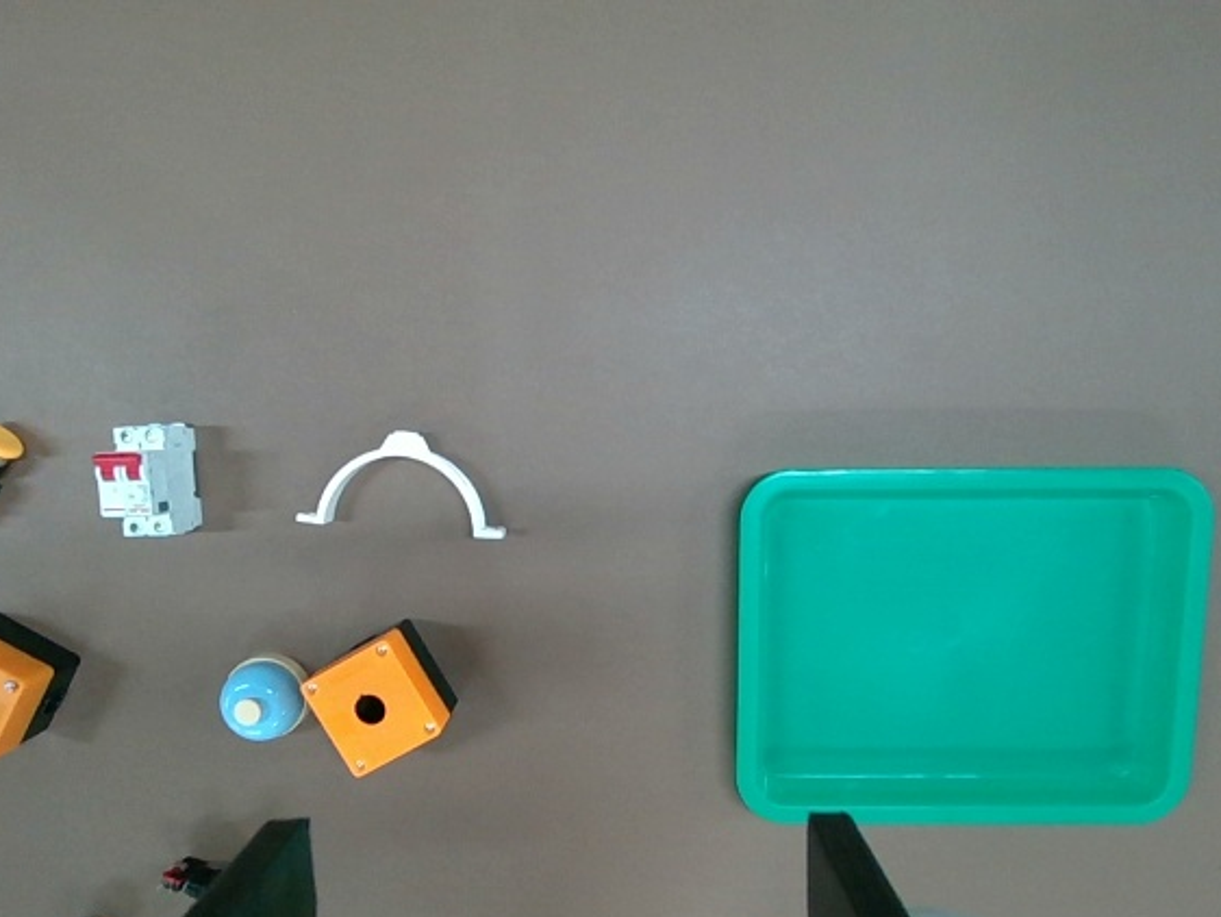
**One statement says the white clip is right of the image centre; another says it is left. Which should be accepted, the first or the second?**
the second

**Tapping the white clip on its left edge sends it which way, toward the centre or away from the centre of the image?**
toward the centre

